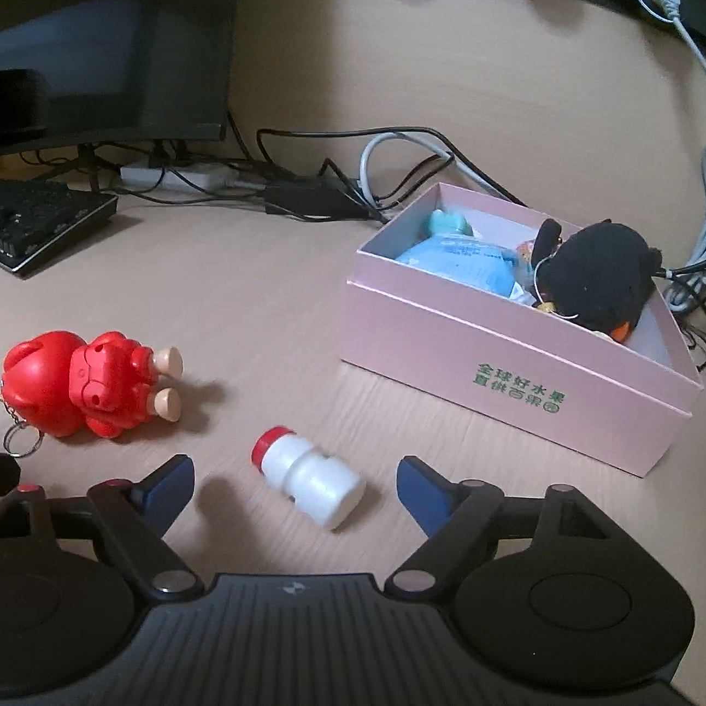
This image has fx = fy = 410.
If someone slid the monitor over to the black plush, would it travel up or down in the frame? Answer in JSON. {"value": "down"}
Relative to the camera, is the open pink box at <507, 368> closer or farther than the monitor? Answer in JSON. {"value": "closer"}
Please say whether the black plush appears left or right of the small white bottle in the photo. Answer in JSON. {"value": "right"}
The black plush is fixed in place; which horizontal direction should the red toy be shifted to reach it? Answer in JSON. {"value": "right"}
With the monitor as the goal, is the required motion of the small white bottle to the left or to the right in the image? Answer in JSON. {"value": "left"}
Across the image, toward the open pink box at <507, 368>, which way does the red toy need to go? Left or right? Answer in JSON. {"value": "right"}
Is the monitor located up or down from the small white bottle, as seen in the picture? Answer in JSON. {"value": "up"}
